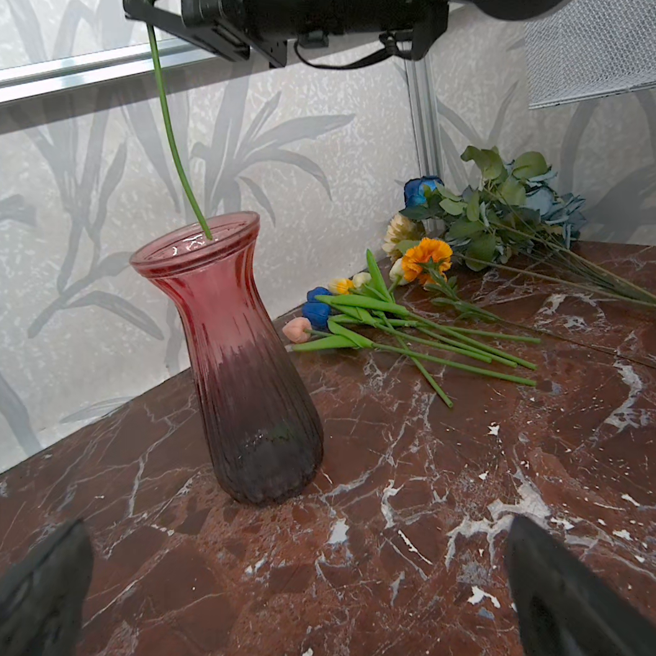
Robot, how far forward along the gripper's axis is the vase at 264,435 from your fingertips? Approximately 19.6cm.
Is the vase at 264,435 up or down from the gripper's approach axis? Down.
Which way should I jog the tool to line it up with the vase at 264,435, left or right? Left.
